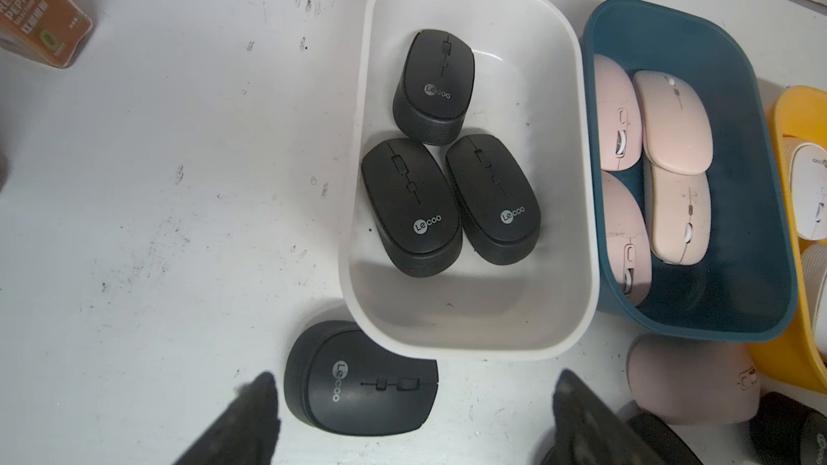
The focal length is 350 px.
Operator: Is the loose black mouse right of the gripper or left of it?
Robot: left
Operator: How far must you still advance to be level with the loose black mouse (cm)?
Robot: 7.6
